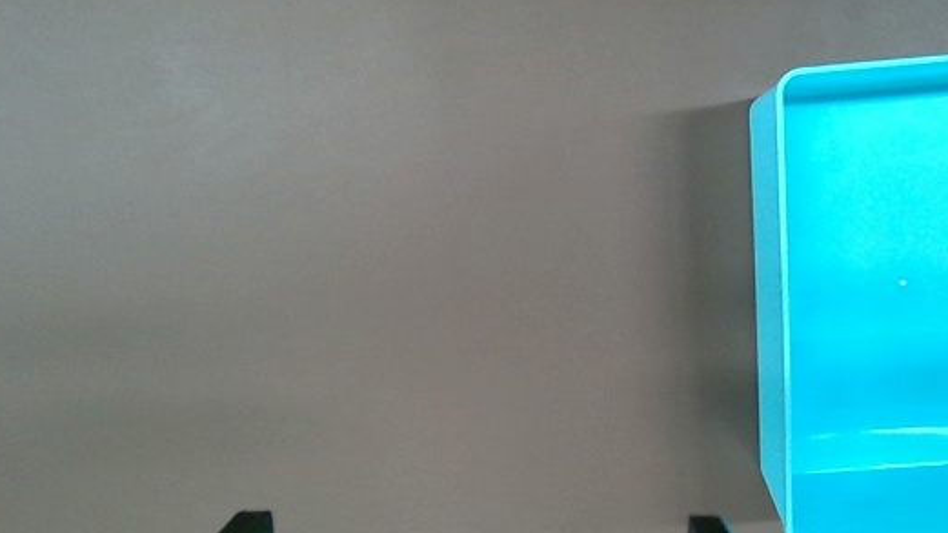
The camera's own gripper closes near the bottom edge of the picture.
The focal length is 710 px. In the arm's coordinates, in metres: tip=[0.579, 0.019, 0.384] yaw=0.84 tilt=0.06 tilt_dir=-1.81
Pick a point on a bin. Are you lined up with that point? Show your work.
Bin: at (770, 290)
Going straight down, the gripper lands at: (540, 281)
Error right in the picture ≈ 0.155 m
Error up in the picture ≈ 0.003 m
Picture right, in the arm's axes = (cos(yaw), sin(yaw)) = (cos(0.84), sin(0.84)) = (0.667, 0.745)
Picture up, in the arm's axes = (-sin(yaw), cos(yaw)) = (-0.745, 0.667)
Move = error right × picture right + error up × picture up = 0.155 × (0.667, 0.745) + 0.003 × (-0.745, 0.667) = (0.101, 0.117) m
New position = tip + move = (0.579, 0.019) + (0.101, 0.117) = (0.680, 0.136) m
Length of the move = √(0.101² + 0.117²) = 0.155 m
Lined up (within 0.02 m)? 0.155 ≥ 0.02, so no
